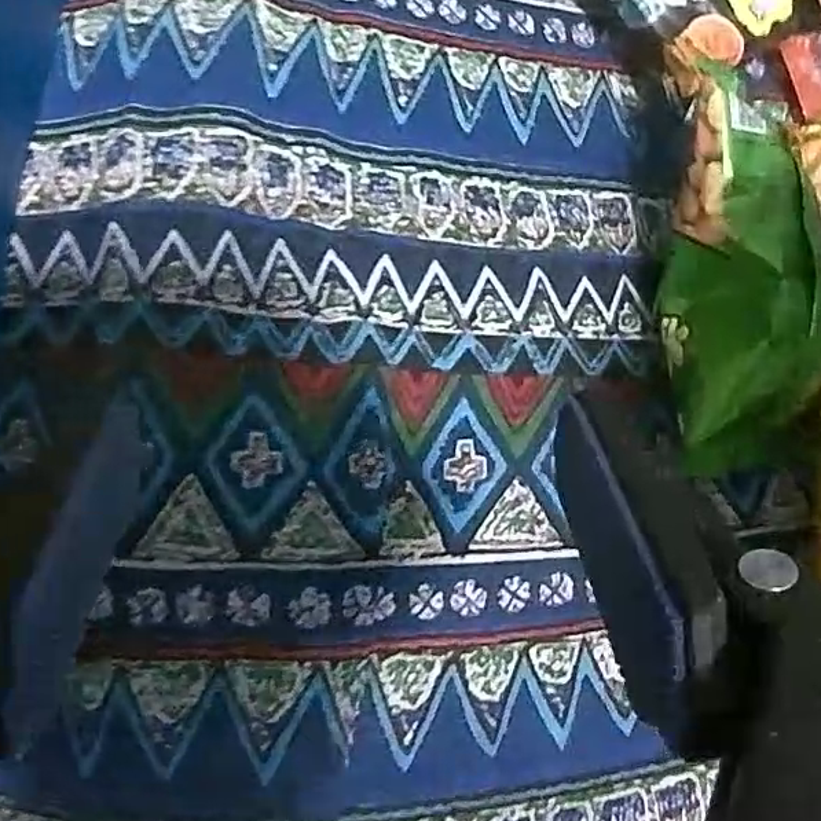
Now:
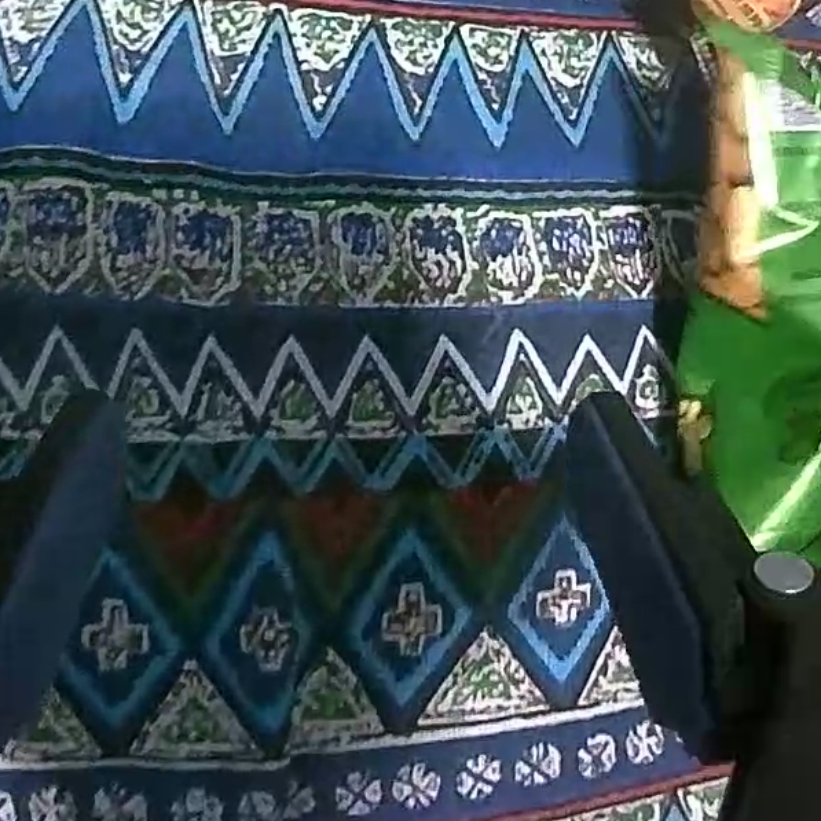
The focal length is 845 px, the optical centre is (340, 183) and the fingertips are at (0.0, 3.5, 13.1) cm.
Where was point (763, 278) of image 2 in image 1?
[726, 226]
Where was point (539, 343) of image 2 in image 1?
[552, 278]
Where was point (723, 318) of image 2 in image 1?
[694, 255]
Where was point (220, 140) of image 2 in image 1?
[337, 118]
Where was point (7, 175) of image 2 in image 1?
[192, 123]
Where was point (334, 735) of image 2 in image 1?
[409, 551]
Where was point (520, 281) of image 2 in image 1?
[539, 234]
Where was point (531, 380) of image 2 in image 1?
[546, 303]
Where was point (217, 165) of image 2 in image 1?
[336, 134]
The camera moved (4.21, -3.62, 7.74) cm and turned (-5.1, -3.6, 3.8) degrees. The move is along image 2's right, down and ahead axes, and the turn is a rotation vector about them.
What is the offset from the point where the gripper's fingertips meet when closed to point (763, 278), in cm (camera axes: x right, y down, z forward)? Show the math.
In image 1: (726, 226)
Lens distortion: significant, but it mostly cancels in the depth
Corrected for the turn = (726, 226) rotated by (5.1, 3.6, -3.8) degrees = (792, 123)
Shift in y = 123 − 278 = -155 px
Pixels from centre = 123 − 183 = -60 px
Depth = (focal length × move down − pixels from centre × move ahead) ÷ shift = (845 × (-3.62) − (-60) × 7.74) ÷ (-155) = (-3058.9 − (-464.4)) ÷ (-155) = -2594.5 ÷ (-155) = 16.7 cm
Right of the camera ≈ 9.2 cm
Down from the camera ≈ 2.1 cm
Offset = (right, down, depth) − fingertips = (9.2, 2.1, 16.7) − (0.0, 3.5, 13.1) = (9.2, -1.4, 3.6) cm
Would the fingertips close on that exact spot? no
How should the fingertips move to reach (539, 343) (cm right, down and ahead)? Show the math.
In image 1: (552, 278)
Lens distortion: small
Corrected for the turn = (552, 278) rotated by (5.1, 3.6, -3.8) degrees = (612, 187)
Shift in y = 187 − 343 = -156 px
Pixels from centre = 187 − 183 = 4 px
Depth = (focal length × move down − pixels from centre × move ahead) ÷ shift = (845 × (-3.62) − 4 × 7.74) ÷ (-156) = (-3058.9 − 30.96) ÷ (-156) = -3089.86 ÷ (-156) = 19.8 cm
Right of the camera ≈ 4.8 cm
Down from the camera ≈ 3.9 cm
Offset = (right, down, depth) − fingertips = (4.8, 3.9, 19.8) − (0.0, 3.5, 13.1) = (4.8, 0.4, 6.7) cm
Would the fingertips close on that exact spot? no
